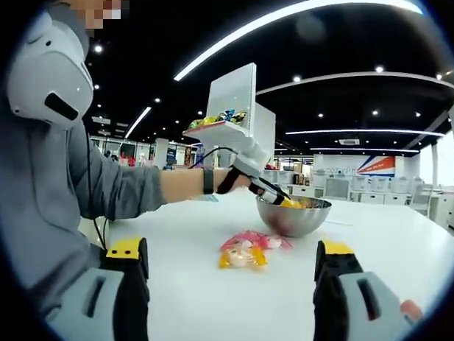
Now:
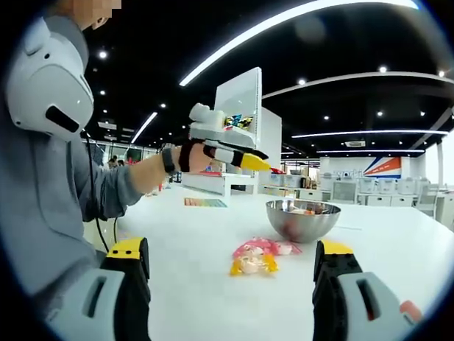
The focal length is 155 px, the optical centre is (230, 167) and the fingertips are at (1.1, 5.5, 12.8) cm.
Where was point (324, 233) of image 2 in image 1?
[315, 227]
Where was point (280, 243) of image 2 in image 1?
[270, 237]
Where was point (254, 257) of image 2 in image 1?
[243, 250]
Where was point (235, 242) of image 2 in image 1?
[225, 235]
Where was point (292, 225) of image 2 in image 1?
[282, 219]
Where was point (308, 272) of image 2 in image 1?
[298, 267]
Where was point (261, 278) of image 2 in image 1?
[251, 272]
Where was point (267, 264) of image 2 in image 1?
[255, 257]
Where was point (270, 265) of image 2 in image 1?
[258, 258]
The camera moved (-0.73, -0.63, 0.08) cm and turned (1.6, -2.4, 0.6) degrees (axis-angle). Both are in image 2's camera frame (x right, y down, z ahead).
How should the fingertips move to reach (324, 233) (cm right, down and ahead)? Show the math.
In image 1: (315, 227)
Lens distortion: too large to triangulate
Depth ≈ 27.8 cm
Right of the camera ≈ 21.1 cm
Down from the camera ≈ 14.7 cm
From the fingertips = (right, down, depth) − fingertips = (21.1, 14.7, 27.8) − (1.1, 5.5, 12.8) = (20.0, 9.2, 15.0) cm
Between the fingers? no
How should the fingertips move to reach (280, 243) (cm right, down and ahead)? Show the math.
In image 1: (270, 237)
Lens distortion: too large to triangulate
Depth ≈ 27.7 cm
Right of the camera ≈ 10.2 cm
Down from the camera ≈ 15.4 cm
From the fingertips = (right, down, depth) − fingertips = (10.2, 15.4, 27.7) − (1.1, 5.5, 12.8) = (9.1, 9.9, 14.9) cm
Between the fingers? no
